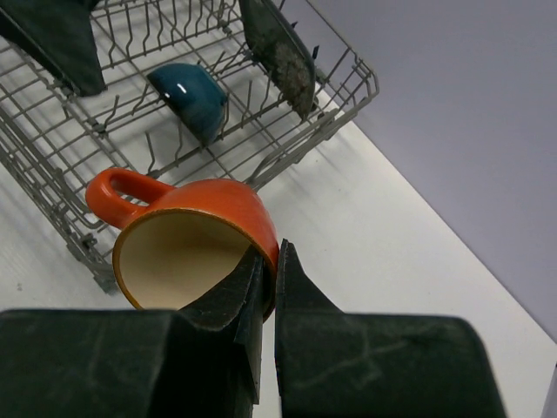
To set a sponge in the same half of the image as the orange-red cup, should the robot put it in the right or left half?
left

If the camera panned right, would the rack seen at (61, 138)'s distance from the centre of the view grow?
yes

